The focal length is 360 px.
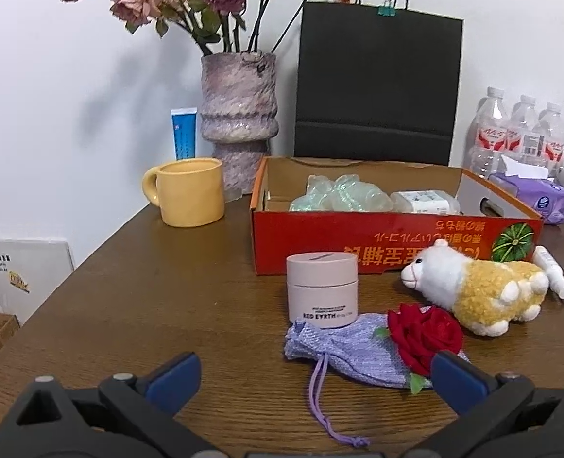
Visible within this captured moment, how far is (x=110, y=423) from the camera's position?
0.081 metres

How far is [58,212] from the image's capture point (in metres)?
0.809

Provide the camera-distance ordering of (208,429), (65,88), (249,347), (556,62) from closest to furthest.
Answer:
(208,429)
(249,347)
(556,62)
(65,88)

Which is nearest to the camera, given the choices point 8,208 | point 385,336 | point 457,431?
point 457,431

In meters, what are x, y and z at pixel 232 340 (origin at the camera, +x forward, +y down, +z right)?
(0.278, 0.088, -0.041)

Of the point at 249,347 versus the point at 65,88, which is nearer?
the point at 249,347

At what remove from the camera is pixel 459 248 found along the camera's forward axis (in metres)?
0.356

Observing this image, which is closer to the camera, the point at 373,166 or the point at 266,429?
the point at 266,429

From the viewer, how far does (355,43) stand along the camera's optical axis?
0.503 meters

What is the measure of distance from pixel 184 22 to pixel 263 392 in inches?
20.19

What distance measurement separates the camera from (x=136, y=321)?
0.298 m

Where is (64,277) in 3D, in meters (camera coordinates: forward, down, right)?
(0.875, 0.117, -0.608)

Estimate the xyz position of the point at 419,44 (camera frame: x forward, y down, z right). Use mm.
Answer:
(487, -295, 205)

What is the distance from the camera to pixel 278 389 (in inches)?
8.99

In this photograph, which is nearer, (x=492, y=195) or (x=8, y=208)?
(x=492, y=195)

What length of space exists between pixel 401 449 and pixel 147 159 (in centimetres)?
72.2

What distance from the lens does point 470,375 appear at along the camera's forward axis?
0.098 metres

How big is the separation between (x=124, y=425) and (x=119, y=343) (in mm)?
226

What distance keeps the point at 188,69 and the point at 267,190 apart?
1.086 feet

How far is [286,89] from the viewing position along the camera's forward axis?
64.9cm

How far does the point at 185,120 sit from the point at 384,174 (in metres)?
0.348

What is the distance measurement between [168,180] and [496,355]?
43.1cm

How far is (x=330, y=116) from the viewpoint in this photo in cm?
54.9
